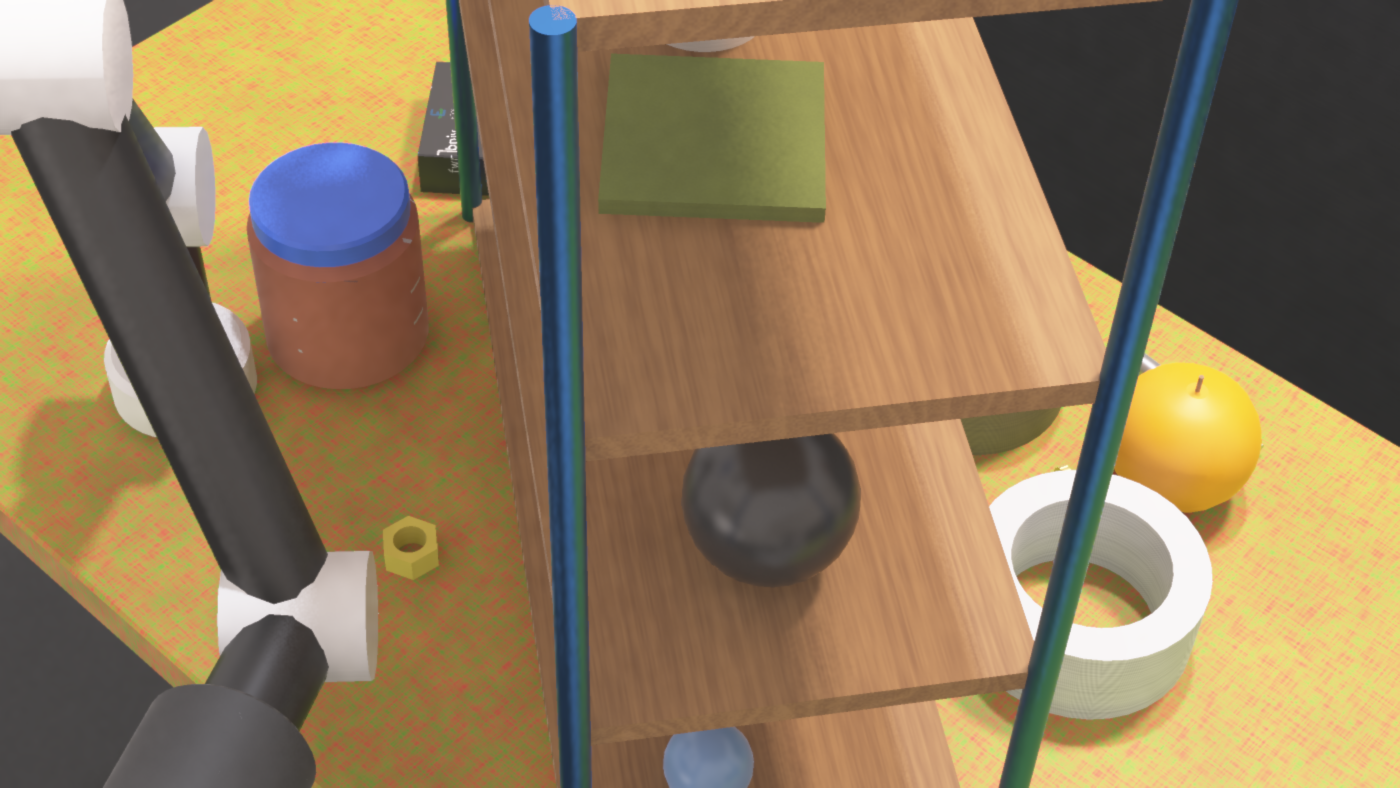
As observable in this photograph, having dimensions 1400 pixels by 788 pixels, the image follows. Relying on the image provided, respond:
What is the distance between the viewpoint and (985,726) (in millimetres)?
1003

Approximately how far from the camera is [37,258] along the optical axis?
1190mm

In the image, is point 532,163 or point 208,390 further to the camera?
point 208,390

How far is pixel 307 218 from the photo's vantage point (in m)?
1.066

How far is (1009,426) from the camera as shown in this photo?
1100 mm

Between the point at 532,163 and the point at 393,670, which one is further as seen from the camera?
the point at 393,670

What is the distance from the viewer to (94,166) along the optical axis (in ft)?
2.712

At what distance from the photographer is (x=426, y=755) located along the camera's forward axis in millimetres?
984

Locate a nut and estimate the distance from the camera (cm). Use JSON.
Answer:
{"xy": [409, 535], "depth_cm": 106.0}

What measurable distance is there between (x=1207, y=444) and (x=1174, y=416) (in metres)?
0.021

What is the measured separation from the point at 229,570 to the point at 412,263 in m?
0.249

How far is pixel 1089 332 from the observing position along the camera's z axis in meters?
0.704

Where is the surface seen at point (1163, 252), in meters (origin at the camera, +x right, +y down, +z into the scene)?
(0.138, -0.042, 0.641)

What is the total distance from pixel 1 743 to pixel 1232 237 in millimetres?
1161

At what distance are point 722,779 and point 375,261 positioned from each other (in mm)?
320

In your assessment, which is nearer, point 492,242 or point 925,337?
point 925,337

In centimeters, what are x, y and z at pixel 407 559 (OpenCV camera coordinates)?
(-14.1, 8.0, 104.1)

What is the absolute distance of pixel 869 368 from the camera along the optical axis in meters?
0.691
